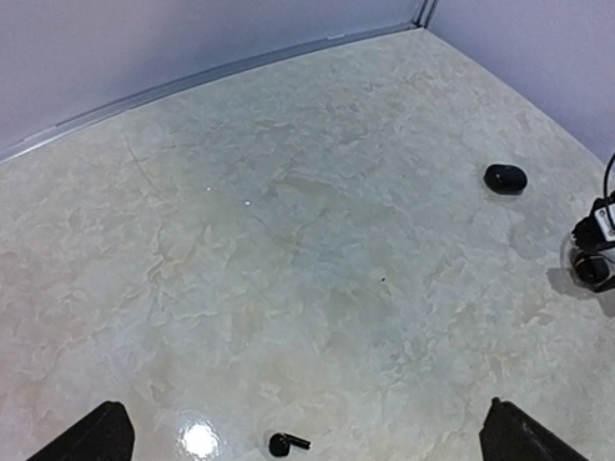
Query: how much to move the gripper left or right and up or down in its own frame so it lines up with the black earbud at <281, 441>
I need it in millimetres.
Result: It's 18 millimetres to the left and 181 millimetres down in the gripper's frame.
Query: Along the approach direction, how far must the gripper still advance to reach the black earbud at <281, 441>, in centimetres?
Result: Approximately 12.3 centimetres.
